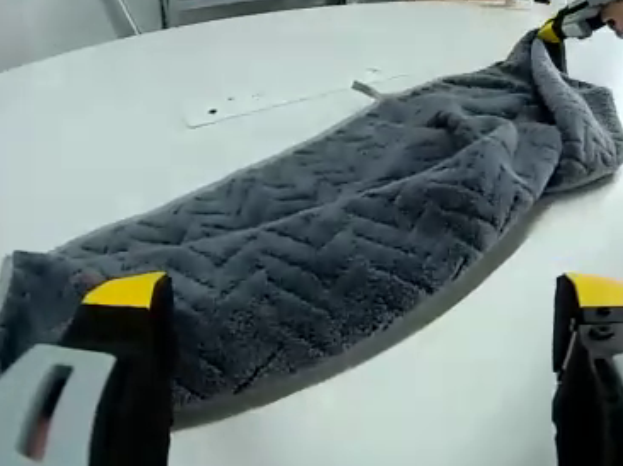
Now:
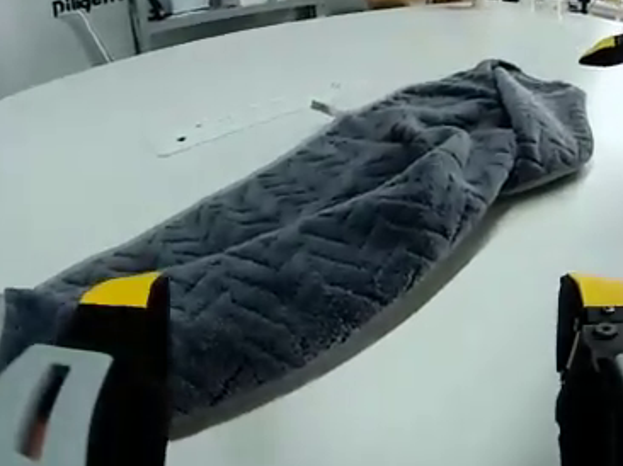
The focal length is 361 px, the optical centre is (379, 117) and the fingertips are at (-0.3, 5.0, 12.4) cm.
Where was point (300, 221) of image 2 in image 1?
[343, 201]
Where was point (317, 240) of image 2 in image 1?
[362, 221]
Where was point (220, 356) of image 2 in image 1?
[251, 340]
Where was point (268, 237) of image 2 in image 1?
[308, 214]
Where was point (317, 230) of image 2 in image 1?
[362, 210]
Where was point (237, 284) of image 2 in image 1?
[274, 262]
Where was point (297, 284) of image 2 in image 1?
[340, 266]
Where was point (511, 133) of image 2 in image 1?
[556, 130]
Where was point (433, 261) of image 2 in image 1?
[481, 251]
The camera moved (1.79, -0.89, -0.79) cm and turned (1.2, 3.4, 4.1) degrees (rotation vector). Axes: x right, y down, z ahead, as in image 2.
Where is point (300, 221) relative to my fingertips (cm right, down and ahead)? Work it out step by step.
Same point in image 1: (343, 201)
Lens distortion: too large to triangulate
Estimated depth ≈ 19.1 cm
Right of the camera ≈ -4.4 cm
Down from the camera ≈ 5.8 cm
Offset = (right, down, depth) - fingertips = (-4.4, 5.8, 19.1) - (-0.3, 5.0, 12.4) = (-4.1, 0.8, 6.7) cm
If I closed now, would that point be between the fingertips? no
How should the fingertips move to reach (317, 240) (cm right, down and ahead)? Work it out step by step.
Same point in image 1: (362, 221)
Lens distortion: too large to triangulate
Estimated depth ≈ 17.8 cm
Right of the camera ≈ -3.2 cm
Down from the camera ≈ 6.4 cm
Offset = (right, down, depth) - fingertips = (-3.2, 6.4, 17.8) - (-0.3, 5.0, 12.4) = (-2.9, 1.4, 5.4) cm
If I closed now, would that point be between the fingertips? no
